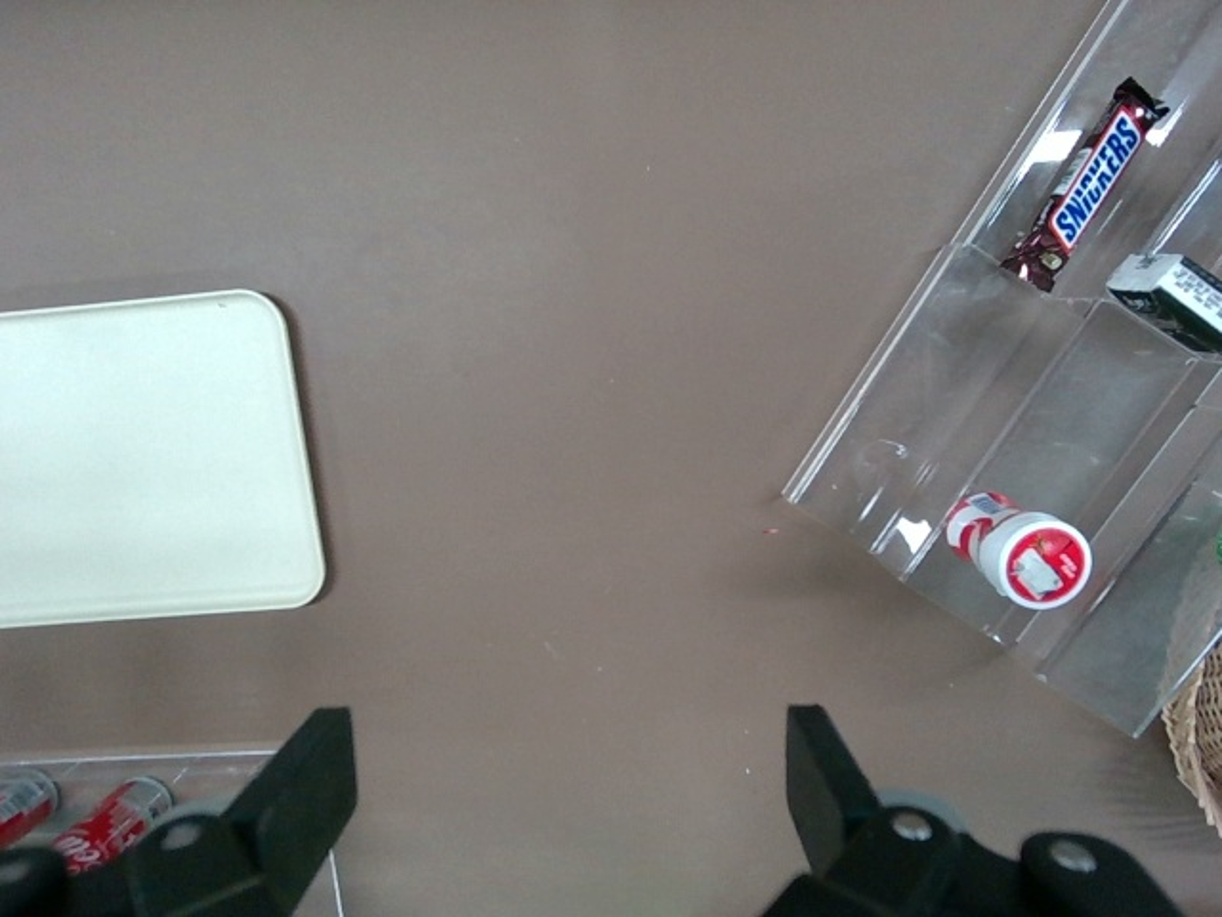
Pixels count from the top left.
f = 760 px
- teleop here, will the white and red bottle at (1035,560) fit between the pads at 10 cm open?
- yes
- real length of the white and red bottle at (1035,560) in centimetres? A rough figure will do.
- Best guess, 9 cm.
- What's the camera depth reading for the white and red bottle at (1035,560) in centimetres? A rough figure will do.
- 41 cm, roughly.
